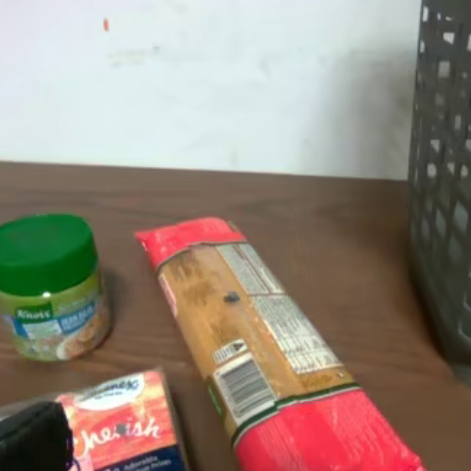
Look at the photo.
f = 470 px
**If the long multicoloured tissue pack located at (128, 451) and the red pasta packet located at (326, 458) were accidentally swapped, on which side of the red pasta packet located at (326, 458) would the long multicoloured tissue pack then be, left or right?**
Right.

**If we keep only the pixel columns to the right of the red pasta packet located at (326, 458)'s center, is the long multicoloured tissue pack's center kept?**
No.

